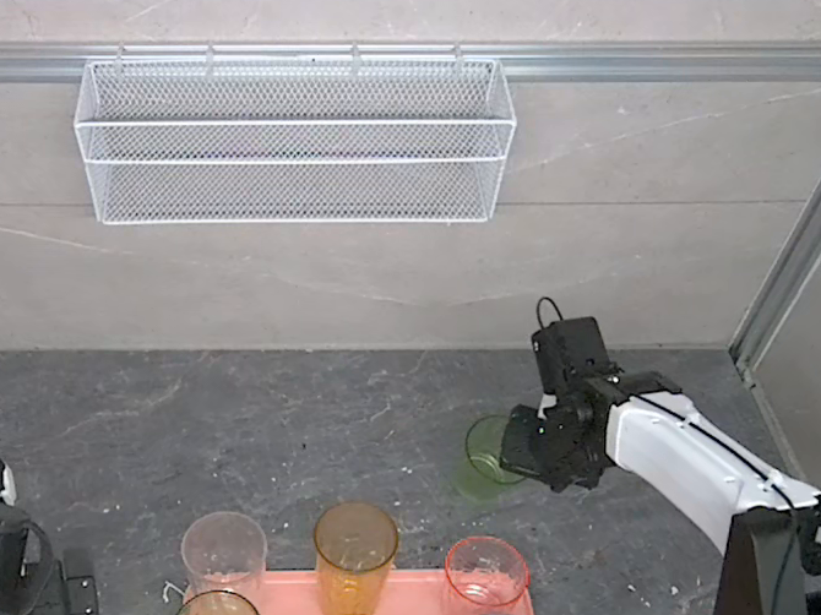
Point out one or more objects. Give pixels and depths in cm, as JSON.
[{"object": "tall yellow glass", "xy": [353, 566], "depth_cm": 85.4}]
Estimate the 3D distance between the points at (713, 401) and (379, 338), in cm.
45.5
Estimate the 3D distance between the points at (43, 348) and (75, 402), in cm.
13.4
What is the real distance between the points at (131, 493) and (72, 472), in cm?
8.2
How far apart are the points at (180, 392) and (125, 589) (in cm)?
30.2
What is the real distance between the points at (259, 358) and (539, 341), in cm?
47.1
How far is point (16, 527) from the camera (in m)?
0.548
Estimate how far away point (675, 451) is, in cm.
66.2
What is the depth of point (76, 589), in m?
0.672
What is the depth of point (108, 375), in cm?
121.4
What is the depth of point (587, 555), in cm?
103.3
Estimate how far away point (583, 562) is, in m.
1.026
